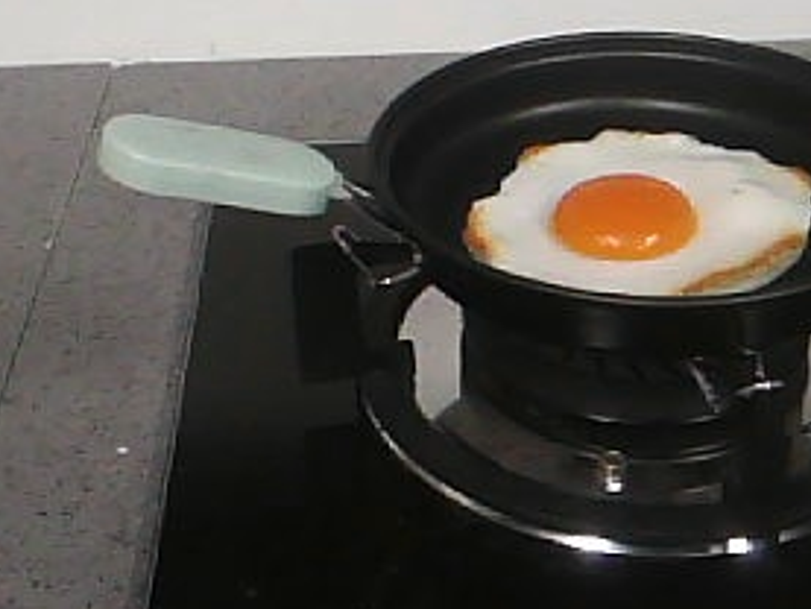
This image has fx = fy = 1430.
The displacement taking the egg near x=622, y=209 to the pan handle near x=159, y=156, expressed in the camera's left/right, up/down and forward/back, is 0.128 metres to the left, 0.016 metres up and 0.045 metres back.
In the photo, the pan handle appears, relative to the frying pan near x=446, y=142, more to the left.
